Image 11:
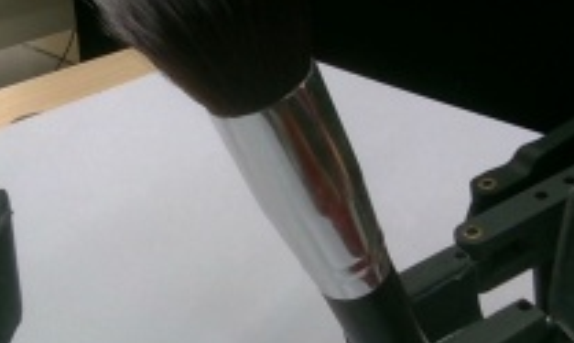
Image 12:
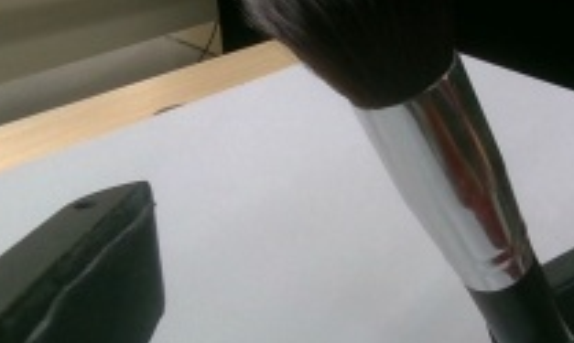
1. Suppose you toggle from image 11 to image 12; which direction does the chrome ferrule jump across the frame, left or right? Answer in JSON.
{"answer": "right"}
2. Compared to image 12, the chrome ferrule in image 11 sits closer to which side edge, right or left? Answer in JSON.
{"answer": "left"}
